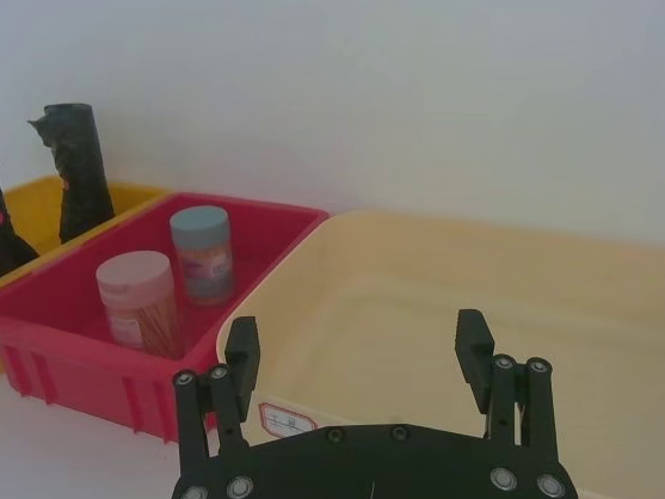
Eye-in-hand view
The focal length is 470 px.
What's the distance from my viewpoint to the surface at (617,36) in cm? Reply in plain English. Roughly 30.1 cm from the viewpoint.
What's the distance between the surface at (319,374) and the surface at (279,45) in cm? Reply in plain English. I get 27.0 cm.
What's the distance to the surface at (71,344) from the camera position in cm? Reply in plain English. 28.5 cm.
